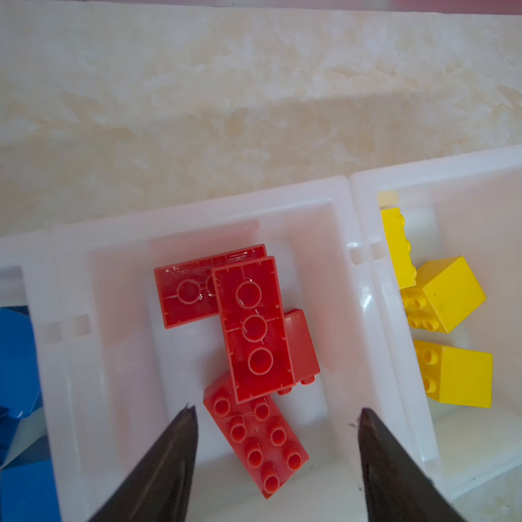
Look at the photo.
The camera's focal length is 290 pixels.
Which way would you flick the binned yellow brick located at x=456, y=370, left or right from the camera's view, to shrink its gap to the small red lego located at x=253, y=425?
=> left
Which horizontal direction in the image must a gripper holding the small red lego located at x=253, y=425 go to deliver it to the blue brick located at x=27, y=477, left or right?
=> left
Scanning upward from the bottom edge of the image, which of the blue brick located at x=27, y=477 or the binned yellow brick located at x=456, y=370 do you hit last?
=> the binned yellow brick
If I nudge the binned yellow brick located at x=456, y=370 away from the blue brick located at x=27, y=477, which way does it travel in the photo, left or right?
=> right
